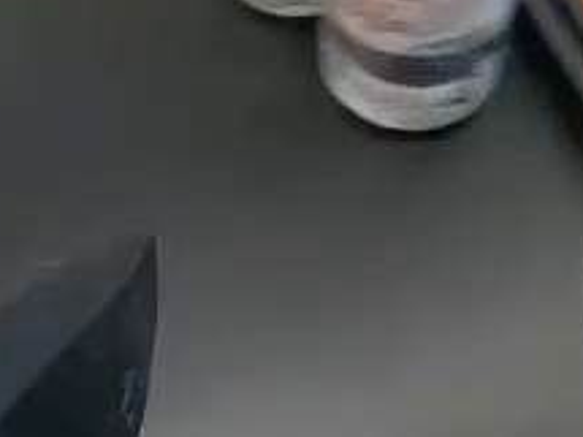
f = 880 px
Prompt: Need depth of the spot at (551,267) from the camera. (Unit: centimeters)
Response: 27.1 centimeters

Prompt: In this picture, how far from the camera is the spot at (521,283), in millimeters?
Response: 270 millimeters

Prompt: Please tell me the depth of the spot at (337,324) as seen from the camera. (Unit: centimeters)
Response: 26.9 centimeters

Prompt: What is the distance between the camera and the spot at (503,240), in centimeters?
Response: 27.6 centimeters

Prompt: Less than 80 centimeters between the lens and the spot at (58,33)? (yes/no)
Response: yes

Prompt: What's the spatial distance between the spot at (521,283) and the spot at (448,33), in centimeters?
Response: 8.1 centimeters

